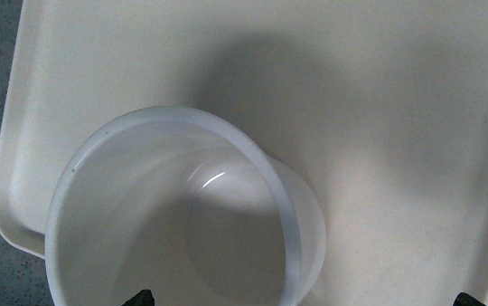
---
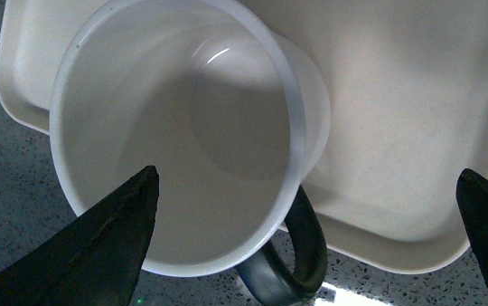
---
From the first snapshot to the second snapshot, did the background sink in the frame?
No

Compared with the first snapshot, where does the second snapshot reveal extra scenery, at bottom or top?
Bottom

